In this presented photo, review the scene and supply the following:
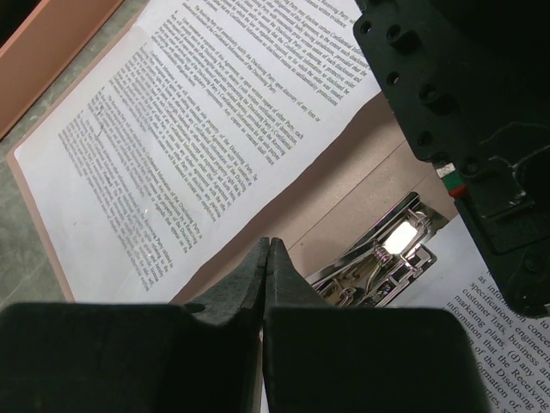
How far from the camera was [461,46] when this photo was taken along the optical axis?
0.242 ft

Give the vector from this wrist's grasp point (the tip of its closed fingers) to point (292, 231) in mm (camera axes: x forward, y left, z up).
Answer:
(32, -11, 4)

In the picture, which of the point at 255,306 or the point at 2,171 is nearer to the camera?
the point at 255,306

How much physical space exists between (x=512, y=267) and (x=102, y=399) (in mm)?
90

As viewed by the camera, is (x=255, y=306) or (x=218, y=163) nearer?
(x=255, y=306)

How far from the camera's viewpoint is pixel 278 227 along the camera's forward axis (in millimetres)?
185

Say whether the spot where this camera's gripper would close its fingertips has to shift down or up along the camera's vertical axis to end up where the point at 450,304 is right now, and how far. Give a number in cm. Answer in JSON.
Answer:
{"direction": "down", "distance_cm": 2.5}

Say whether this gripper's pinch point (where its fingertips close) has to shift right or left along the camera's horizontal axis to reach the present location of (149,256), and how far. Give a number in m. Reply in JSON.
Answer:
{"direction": "left", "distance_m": 0.077}

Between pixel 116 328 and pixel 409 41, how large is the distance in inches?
3.54

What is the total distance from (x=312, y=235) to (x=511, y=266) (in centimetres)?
10.4

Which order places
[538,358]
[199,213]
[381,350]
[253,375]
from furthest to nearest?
1. [199,213]
2. [538,358]
3. [253,375]
4. [381,350]

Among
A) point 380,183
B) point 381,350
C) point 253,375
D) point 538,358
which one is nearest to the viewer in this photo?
point 381,350

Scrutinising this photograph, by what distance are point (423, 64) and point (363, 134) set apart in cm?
9.9

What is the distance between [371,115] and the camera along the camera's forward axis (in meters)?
0.181

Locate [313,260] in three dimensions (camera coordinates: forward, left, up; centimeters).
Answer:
(17.4, -1.6, -2.9)

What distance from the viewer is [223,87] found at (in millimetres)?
220

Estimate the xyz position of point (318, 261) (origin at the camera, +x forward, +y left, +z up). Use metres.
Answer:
(0.173, -0.019, -0.029)

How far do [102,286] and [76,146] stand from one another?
0.114 m

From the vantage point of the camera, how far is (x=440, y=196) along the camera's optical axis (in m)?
0.160

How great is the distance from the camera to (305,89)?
0.648 feet

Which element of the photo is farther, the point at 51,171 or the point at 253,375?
the point at 51,171

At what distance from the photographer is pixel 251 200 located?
19.2 centimetres

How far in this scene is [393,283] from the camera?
0.513 ft

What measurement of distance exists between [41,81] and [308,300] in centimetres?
32.0

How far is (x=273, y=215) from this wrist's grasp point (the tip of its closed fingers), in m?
0.040

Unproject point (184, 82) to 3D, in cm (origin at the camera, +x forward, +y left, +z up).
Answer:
(23.4, 6.8, 8.5)

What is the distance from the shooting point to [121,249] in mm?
219
